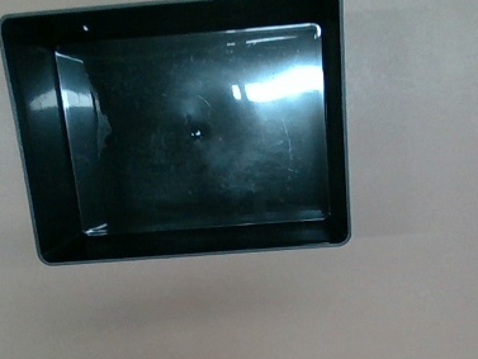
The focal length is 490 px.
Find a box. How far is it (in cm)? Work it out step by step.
Pixel: (173, 8)
Opposite edges: (169, 2), (189, 255)
Size in the image = sqrt((189 - 169)**2 + (255 - 2)**2) = 254 px
Actual size ~ 24.8 cm
Distance from the camera = focal length * actual size / size in the image = 490 * 24.8 / 254 = 47.8 cm
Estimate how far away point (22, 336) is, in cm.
63.7
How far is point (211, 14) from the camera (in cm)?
49.5
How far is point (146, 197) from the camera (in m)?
0.590
